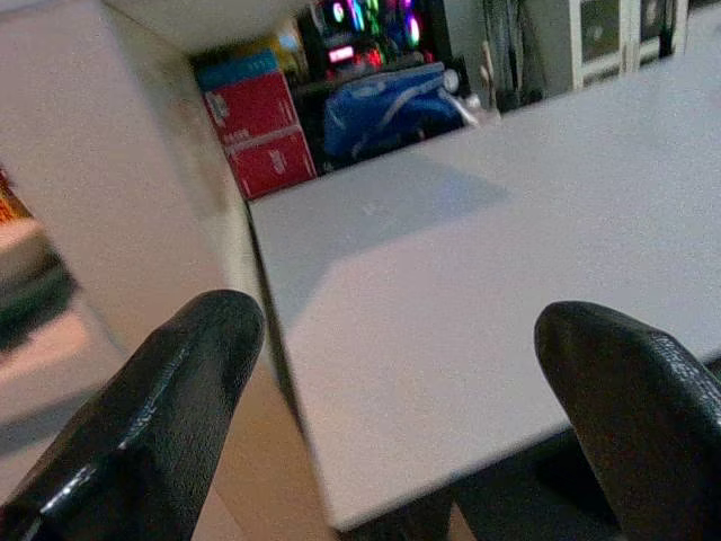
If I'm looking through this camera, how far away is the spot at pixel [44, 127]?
It's roughly 26.9 cm from the lens.
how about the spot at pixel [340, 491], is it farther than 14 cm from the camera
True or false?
True.
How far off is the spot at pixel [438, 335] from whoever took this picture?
About 35.6 cm.
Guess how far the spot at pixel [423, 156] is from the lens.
Looks like 78.6 cm.
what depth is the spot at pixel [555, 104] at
The depth is 85.1 cm.
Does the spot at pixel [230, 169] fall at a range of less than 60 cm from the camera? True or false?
False.
